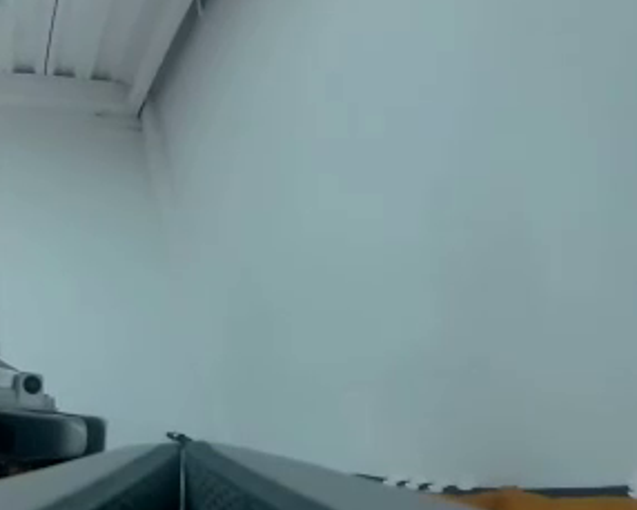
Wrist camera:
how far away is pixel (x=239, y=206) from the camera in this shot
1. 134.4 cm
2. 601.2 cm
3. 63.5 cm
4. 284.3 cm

1.

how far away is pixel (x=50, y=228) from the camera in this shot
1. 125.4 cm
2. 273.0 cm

1.

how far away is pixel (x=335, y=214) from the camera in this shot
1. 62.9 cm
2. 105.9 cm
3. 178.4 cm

2.

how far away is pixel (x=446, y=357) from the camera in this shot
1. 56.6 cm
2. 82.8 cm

2.

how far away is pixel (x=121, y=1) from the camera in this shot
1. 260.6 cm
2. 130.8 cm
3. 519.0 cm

2.

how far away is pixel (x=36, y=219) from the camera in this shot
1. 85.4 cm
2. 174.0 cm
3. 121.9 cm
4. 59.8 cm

3.

